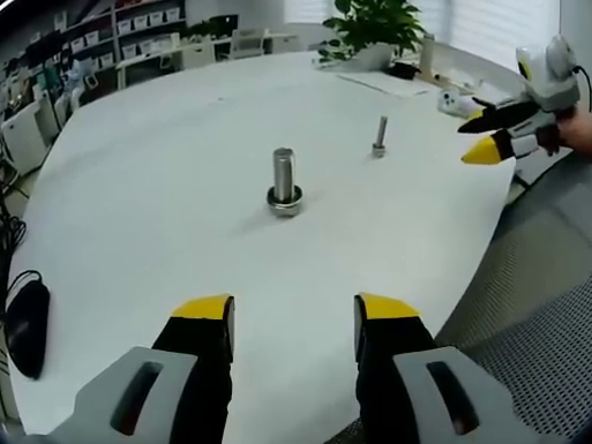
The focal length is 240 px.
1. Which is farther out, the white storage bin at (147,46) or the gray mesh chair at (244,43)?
The white storage bin
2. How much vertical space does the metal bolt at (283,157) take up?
About 6.8 cm
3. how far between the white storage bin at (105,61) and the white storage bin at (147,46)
About 94.9 cm
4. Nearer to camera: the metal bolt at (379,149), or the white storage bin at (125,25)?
The metal bolt
